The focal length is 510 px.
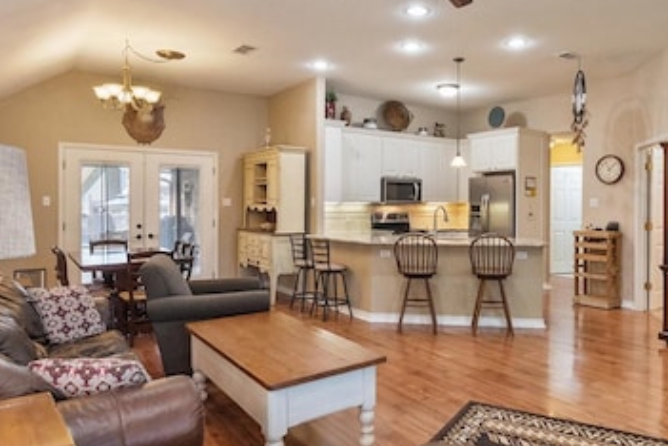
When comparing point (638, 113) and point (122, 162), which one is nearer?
point (638, 113)

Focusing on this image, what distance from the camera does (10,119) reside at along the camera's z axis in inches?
260

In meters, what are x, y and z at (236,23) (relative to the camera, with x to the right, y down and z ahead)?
(-0.85, -1.84, 4.80)

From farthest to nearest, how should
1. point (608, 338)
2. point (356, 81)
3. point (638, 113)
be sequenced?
point (356, 81), point (638, 113), point (608, 338)

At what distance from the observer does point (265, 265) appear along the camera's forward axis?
6995 mm

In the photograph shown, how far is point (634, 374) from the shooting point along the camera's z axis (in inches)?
142

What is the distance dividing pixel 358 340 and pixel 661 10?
395 centimetres

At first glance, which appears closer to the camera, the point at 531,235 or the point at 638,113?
the point at 638,113

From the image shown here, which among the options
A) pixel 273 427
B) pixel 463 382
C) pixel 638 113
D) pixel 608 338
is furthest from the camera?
pixel 638 113

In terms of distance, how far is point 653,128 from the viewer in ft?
17.7

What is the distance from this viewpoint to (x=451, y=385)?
3.53 metres

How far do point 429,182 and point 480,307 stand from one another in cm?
322

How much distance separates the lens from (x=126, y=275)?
4957mm

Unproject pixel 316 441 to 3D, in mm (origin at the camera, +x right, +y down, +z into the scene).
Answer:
(-69, 1202, 2872)

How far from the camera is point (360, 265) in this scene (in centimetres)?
581

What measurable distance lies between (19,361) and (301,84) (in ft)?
17.6

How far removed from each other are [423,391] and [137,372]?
6.73ft

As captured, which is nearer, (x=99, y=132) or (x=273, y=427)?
(x=273, y=427)

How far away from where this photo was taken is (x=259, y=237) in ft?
23.4

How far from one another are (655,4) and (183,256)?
5.32 m

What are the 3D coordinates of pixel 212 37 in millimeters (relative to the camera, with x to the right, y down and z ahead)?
(-1163, -1856, 5225)

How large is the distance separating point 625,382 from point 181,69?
5.94 m

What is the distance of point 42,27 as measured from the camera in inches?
173
